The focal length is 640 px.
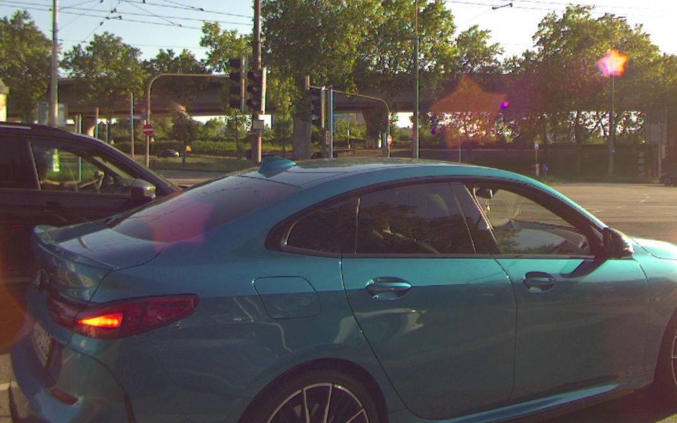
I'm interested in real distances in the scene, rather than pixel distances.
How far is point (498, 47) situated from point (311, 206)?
77.7 meters

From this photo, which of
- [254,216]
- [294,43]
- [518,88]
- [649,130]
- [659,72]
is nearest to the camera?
[254,216]

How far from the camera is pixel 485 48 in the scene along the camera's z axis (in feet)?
244

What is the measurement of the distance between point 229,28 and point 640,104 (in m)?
43.6

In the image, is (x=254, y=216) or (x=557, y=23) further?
(x=557, y=23)

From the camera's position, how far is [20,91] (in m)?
70.1

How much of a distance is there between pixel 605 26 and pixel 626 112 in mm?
10530

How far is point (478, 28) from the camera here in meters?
75.9

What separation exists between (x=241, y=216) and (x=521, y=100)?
72687mm

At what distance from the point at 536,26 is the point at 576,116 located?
40.8 ft

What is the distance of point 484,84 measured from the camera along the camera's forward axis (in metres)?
77.2

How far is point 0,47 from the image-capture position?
66254 mm

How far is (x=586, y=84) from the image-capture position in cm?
6572

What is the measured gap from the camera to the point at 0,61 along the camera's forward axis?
220ft

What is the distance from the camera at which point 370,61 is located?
180 feet

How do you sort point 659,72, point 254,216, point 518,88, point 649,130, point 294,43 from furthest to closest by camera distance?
point 518,88, point 659,72, point 649,130, point 294,43, point 254,216

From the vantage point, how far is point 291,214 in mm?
2748

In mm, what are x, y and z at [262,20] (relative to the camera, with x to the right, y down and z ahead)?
(-5967, -14500, 49609)

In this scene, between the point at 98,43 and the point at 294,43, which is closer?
the point at 294,43

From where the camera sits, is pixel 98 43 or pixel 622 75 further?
pixel 98 43

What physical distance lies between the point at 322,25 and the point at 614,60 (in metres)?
36.3

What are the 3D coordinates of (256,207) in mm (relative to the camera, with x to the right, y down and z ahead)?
(-341, -16, 2691)

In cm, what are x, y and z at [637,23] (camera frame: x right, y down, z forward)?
(3700, -2228, 7632)
